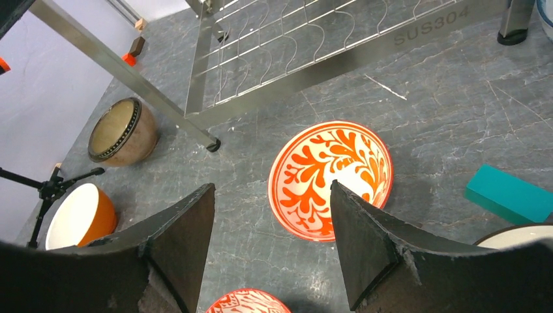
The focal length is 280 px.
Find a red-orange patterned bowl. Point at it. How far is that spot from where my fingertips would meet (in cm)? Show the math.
Where the fingertips would meet: at (272, 189), depth ≈ 15.0 cm
Red-orange patterned bowl: at (326, 169), depth ≈ 29.6 cm
Ahead = object depth − fingertip depth = 29.6 − 15.0 = 14.6 cm
Right of the fingertips ≈ 5.5 cm
Down from the fingertips ≈ -0.4 cm
Distance = √(ahead² + right² + down²) = √(14.6² + 5.5² + (-0.4)²) = 15.6 cm
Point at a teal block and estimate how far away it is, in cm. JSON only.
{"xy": [508, 193], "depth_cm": 20.7}
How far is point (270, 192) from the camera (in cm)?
26.8
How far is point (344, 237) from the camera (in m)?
0.118
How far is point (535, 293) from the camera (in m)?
0.037
